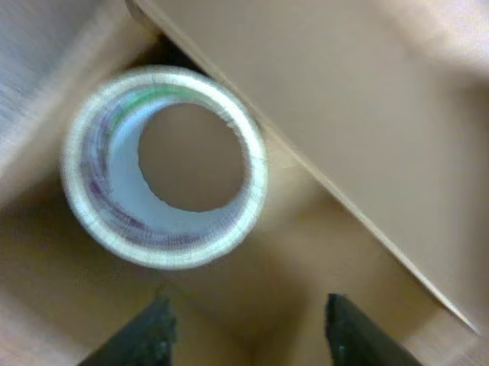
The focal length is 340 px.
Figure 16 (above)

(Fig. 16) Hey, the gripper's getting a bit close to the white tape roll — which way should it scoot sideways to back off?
Right
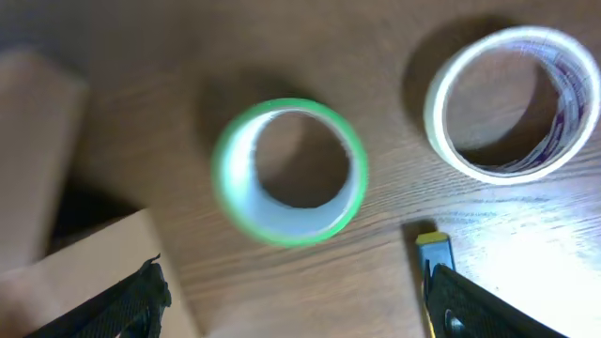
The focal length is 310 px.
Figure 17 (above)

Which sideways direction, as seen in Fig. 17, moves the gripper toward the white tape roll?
Right
